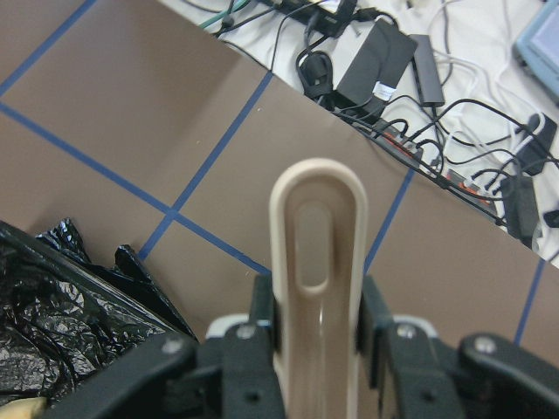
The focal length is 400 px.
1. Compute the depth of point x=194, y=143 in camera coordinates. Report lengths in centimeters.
~50.5 cm
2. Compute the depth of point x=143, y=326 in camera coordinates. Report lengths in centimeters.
~41.3 cm
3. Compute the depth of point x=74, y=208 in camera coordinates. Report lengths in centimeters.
~44.6 cm
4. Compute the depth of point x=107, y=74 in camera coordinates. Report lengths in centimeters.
~49.8 cm
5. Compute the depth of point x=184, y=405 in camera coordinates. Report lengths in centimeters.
~10.2 cm
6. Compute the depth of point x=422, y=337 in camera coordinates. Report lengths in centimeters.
~10.4 cm
